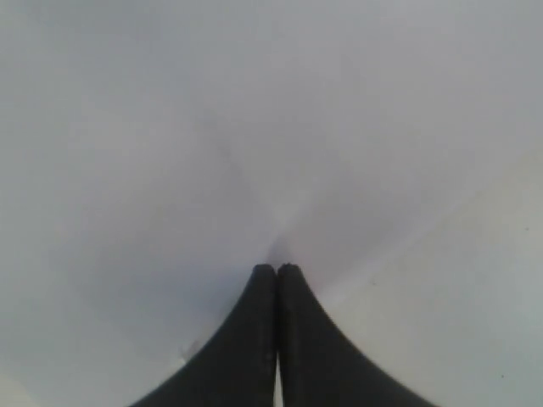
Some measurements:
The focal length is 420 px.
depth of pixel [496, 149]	15.7 cm.
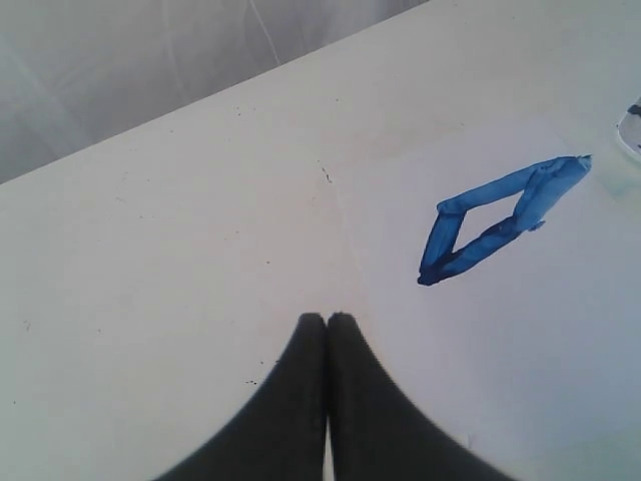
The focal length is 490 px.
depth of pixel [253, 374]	38.0 cm.
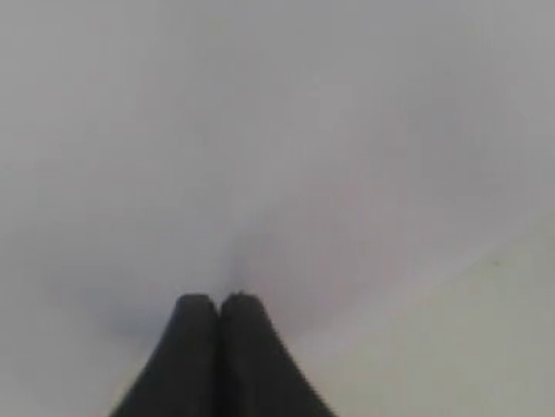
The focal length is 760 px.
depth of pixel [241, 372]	9.3 cm.
